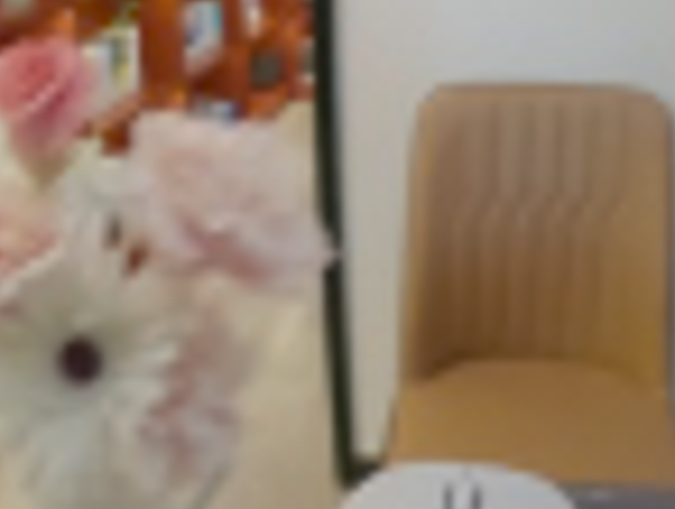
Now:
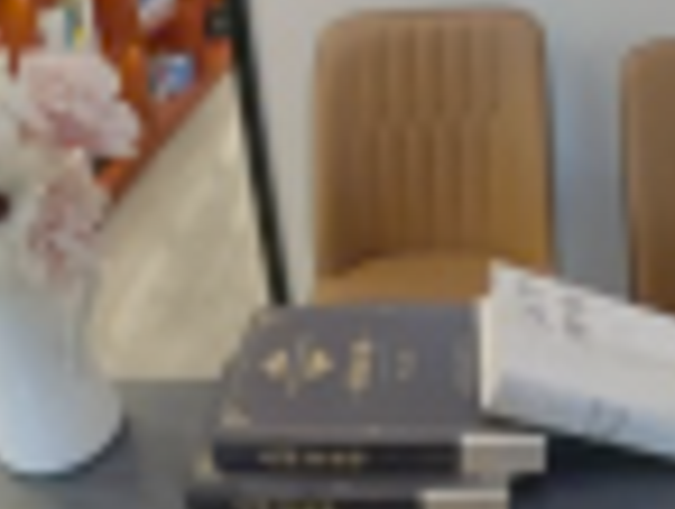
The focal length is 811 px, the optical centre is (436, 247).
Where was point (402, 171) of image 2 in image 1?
[505, 265]
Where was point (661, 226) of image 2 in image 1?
out of view
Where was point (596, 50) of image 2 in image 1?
out of view
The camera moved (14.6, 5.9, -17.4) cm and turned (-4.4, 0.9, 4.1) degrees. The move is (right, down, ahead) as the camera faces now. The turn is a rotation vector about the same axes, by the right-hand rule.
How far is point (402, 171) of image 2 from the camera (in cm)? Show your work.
Match in image 1: (505, 265)
Lens distortion: small
Corrected for the turn = (505, 265) rotated by (4.4, -0.9, -4.1) degrees = (491, 198)
Shift in x = 491 - 402 = 89 px
Pixels from centre = 491 - 436 = 55 px
Depth = (focal length * move right - pixels from centre * move ahead) / shift = (811 * 14.6 - 55 * (-17.4)) / 89 = (11840.6 - (-957)) / 89 = 12797.6 / 89 = 143.8 cm
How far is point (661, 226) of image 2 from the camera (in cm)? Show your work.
Match in image 1: out of view, so can't triangulate
Depth ~ 114.9 cm
